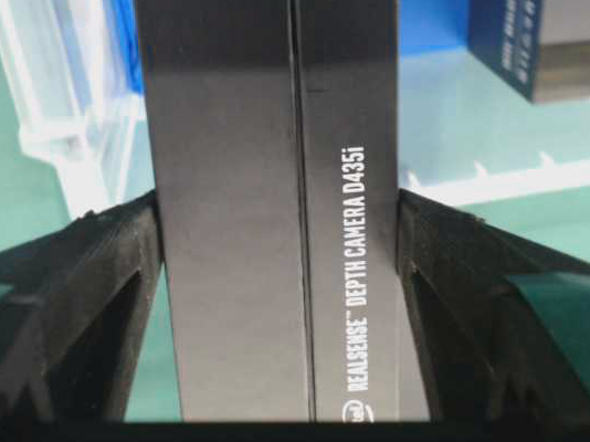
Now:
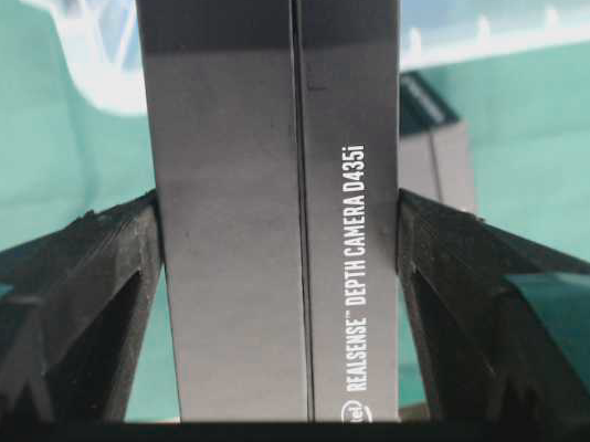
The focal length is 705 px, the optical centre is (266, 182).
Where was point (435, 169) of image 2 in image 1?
hidden
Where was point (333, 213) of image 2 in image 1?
moved
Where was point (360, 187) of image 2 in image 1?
moved
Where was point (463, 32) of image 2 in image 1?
[461, 176]
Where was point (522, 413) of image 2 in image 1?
on the gripper
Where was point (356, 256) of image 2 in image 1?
moved
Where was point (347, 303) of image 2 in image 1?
moved
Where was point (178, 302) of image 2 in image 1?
moved
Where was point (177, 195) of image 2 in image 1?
moved
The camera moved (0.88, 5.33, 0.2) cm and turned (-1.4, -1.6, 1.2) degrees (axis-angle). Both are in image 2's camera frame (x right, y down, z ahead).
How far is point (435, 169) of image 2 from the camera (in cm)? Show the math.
Same point in image 1: hidden, so can't triangulate
Depth by eye ≈ 41.3 cm
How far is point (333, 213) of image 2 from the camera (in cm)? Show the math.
Same point in image 1: it moved, so can't triangulate
Depth by eye ≈ 15.5 cm
